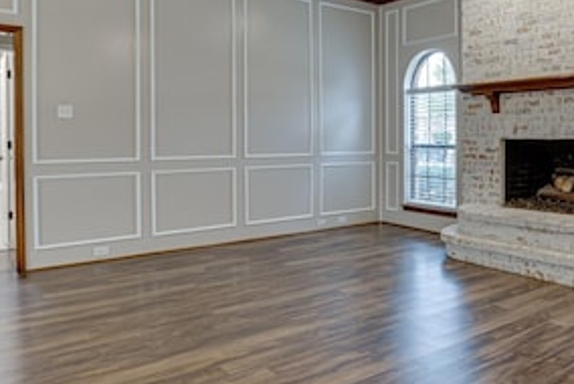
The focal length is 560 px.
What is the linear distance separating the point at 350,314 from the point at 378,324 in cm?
29

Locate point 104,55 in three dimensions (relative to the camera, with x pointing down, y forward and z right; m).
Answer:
(-1.38, 5.95, -1.74)

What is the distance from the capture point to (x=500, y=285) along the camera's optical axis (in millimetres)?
4535

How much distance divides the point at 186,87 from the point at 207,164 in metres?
0.87

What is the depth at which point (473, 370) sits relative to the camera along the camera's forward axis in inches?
118

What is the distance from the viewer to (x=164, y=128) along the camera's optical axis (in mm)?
6302

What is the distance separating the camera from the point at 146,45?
612cm

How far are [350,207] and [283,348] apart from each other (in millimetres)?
4254

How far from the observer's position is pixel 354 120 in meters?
7.55

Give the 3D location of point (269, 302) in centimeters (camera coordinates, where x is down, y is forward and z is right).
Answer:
(82, 447, -8)

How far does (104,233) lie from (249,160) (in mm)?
1706

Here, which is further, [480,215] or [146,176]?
[146,176]

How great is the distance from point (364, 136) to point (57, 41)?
12.4 feet

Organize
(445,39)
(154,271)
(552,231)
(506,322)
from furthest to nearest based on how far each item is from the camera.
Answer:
(445,39)
(154,271)
(552,231)
(506,322)

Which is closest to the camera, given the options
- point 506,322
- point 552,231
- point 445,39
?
point 506,322

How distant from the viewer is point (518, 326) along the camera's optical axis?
3599 millimetres

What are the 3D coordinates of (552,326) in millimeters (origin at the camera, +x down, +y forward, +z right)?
(894, 3550, 1764)

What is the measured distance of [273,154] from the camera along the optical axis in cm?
698

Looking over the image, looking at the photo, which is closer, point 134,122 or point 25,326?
point 25,326

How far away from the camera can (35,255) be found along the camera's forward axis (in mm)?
5800

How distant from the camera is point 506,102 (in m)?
5.40

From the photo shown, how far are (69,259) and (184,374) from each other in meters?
3.10

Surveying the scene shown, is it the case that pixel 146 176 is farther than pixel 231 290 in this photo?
Yes
